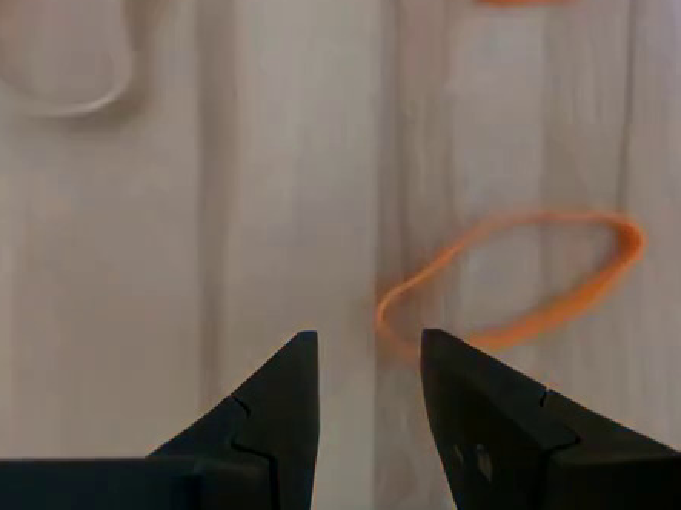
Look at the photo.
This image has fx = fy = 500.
Euclidean the surface at (186, 418)–the surface at (208, 228): 5.0 centimeters
the surface at (564, 89) z distance from camera: 13.6 centimeters
range to the surface at (208, 228): 12.7 centimeters
